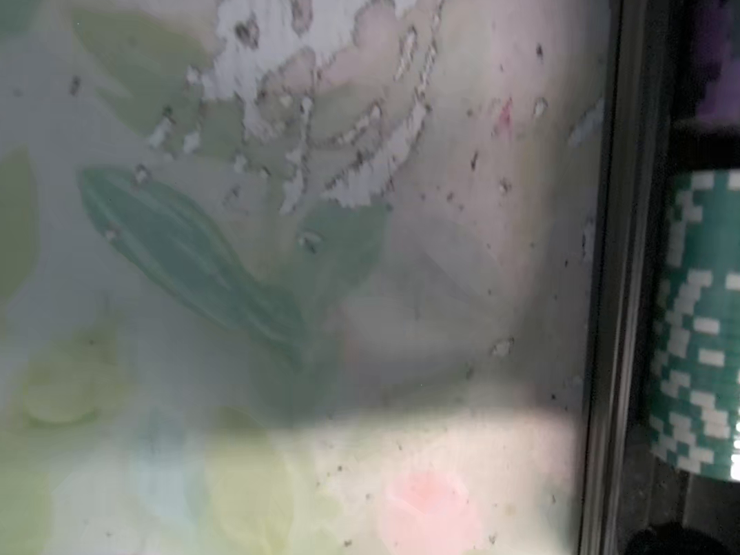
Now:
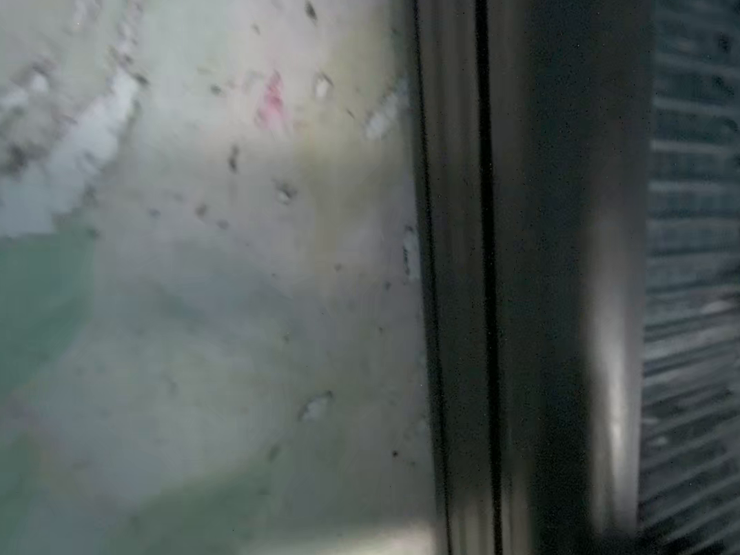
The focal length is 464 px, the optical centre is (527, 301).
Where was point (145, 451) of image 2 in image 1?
[398, 353]
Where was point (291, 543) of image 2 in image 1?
[471, 442]
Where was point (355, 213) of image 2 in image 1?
[549, 206]
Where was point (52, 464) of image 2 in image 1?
[350, 348]
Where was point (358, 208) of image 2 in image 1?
[552, 203]
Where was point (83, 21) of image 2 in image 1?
[402, 70]
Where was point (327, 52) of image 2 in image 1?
[547, 81]
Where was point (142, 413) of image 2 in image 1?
[399, 327]
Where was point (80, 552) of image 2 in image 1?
[356, 407]
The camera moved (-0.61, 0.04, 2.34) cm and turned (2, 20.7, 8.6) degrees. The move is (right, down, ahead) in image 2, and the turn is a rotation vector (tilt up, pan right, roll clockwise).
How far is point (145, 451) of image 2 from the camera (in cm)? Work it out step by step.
Same point in image 1: (398, 353)
Lens distortion: small, but non-square pixels can throw off triangulation
Depth by eye ~ 8.9 cm
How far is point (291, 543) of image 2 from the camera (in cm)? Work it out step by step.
Same point in image 1: (471, 442)
Lens distortion: small, but non-square pixels can throw off triangulation
Depth by eye ~ 10.6 cm
